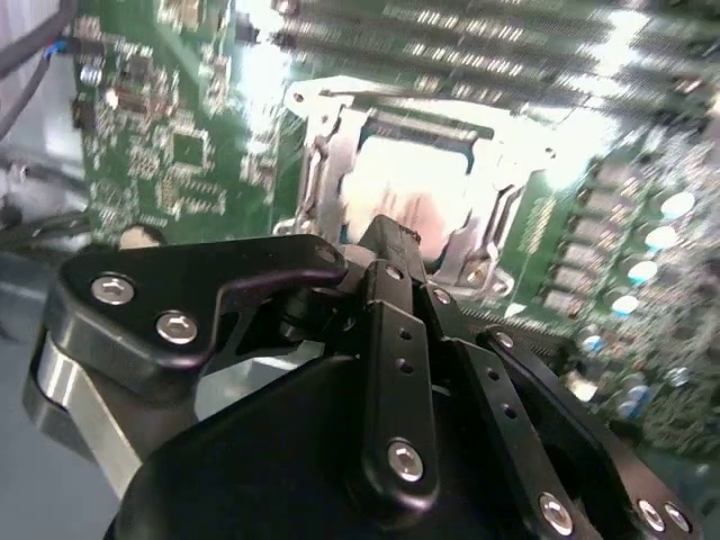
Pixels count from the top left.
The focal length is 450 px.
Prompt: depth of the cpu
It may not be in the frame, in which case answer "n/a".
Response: Approximately 168 mm.

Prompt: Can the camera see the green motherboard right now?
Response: Yes

